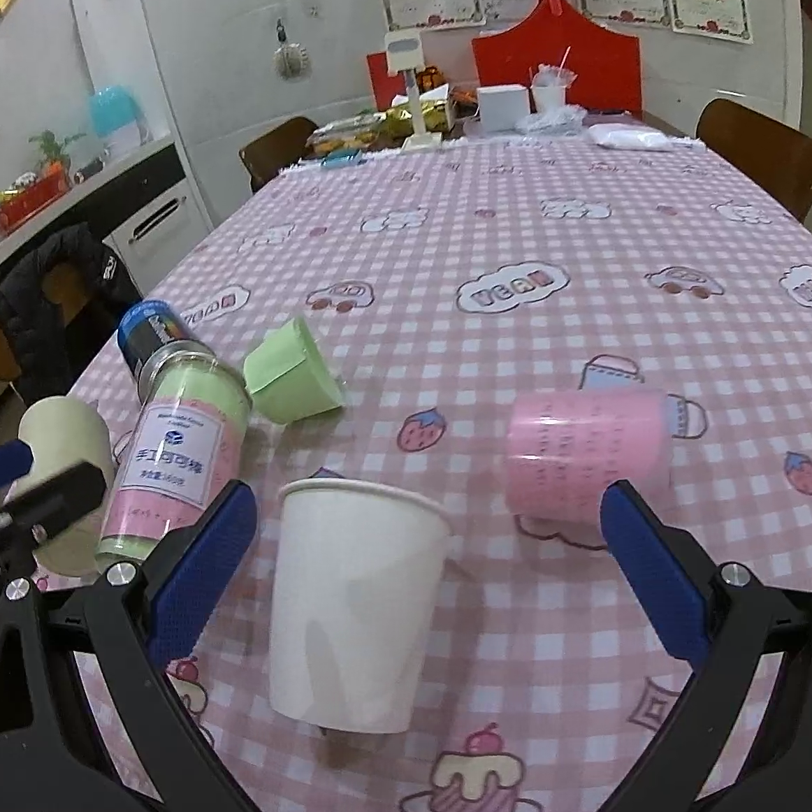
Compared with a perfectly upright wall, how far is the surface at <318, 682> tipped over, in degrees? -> 72 degrees
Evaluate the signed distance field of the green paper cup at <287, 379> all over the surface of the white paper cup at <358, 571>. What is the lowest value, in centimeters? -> 8.9cm
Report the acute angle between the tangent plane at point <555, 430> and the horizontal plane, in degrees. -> 13 degrees
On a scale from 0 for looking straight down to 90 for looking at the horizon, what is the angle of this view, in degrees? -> 44 degrees
